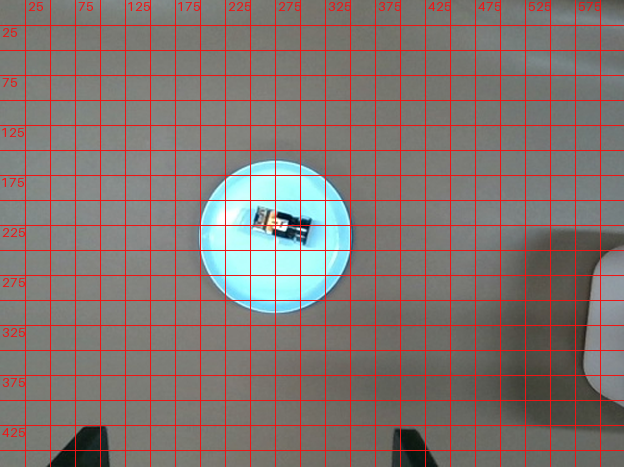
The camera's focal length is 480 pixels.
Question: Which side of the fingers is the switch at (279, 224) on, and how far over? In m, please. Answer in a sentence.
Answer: The sideways correction needed to align the end effector with the switch at (279, 224) is 0.009 m right.

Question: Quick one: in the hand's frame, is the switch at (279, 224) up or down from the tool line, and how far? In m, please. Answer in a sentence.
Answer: To bring the jaws onto the switch at (279, 224) vertically in the wrist view, the gripper should travel 0.083 m up.

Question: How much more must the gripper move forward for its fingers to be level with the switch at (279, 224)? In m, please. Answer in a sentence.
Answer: Ignoring sideways offset, the switch at (279, 224) is ahead of the fingertips along the tool axis by 0.420 m.

